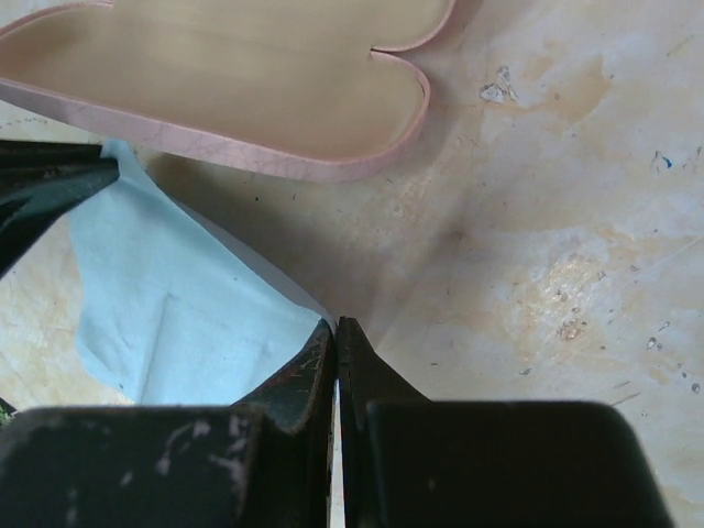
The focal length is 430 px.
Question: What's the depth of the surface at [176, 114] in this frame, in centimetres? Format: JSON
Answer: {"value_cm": 13.9}

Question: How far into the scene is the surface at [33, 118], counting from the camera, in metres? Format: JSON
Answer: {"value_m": 0.202}

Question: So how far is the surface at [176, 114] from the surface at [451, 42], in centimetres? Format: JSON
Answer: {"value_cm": 9.5}

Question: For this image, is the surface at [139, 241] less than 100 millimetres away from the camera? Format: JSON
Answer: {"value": false}

